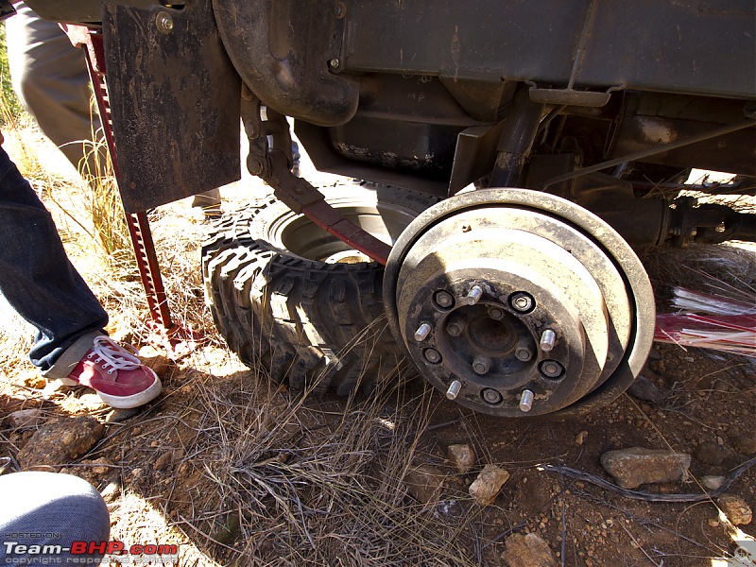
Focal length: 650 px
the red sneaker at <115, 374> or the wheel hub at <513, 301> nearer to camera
The closer one is the wheel hub.

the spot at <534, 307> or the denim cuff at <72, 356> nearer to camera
The closer one is the spot at <534, 307>.

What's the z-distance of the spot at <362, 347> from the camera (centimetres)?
97.8 centimetres.

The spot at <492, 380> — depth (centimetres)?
Somewhere near 77.3 centimetres.

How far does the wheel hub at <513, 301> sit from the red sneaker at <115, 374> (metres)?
Around 0.658 metres, point to point.

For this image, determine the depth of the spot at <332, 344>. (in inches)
Depth: 38.8 inches.

